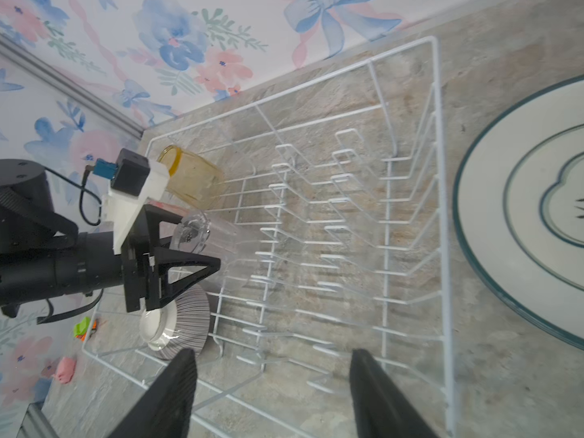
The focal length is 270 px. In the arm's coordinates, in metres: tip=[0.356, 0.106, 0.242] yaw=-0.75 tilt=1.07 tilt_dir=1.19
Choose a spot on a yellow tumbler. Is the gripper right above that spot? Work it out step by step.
Yellow tumbler: at (192, 179)
Where the gripper would land: (399, 362)
Gap right in the picture ≈ -0.242 m
Gap up in the picture ≈ 0.245 m
Picture right, in the arm's axes = (cos(yaw), sin(yaw)) = (cos(-0.75), sin(-0.75)) = (0.732, -0.682)
Picture up, in the arm's axes = (-sin(yaw), cos(yaw)) = (0.682, 0.732)
Move = gap right * picture right + gap up * picture up = -0.242 * (0.732, -0.682) + 0.245 * (0.682, 0.732) = (-0.010, 0.344) m
Target = tip + move = (0.356, 0.106) + (-0.010, 0.344) = (0.346, 0.450) m
Distance to move = sqrt((-0.010)^2 + 0.344^2) = 0.344 m
Lined up (within 0.02 m)? 0.344 >= 0.02, so no
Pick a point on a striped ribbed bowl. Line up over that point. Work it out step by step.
Striped ribbed bowl: at (186, 319)
Where the gripper would land: (399, 362)
Gap right in the picture ≈ -0.250 m
Gap up in the picture ≈ 0.051 m
Picture right, in the arm's axes = (cos(yaw), sin(yaw)) = (cos(-0.75), sin(-0.75)) = (0.732, -0.682)
Picture up, in the arm's axes = (-sin(yaw), cos(yaw)) = (0.682, 0.732)
Move = gap right * picture right + gap up * picture up = -0.250 * (0.732, -0.682) + 0.051 * (0.682, 0.732) = (-0.148, 0.208) m
Target = tip + move = (0.356, 0.106) + (-0.148, 0.208) = (0.208, 0.314) m
Distance to move = sqrt((-0.148)^2 + 0.208^2) = 0.255 m
Already lined up (within 0.02 m)? 0.255 >= 0.02, so no
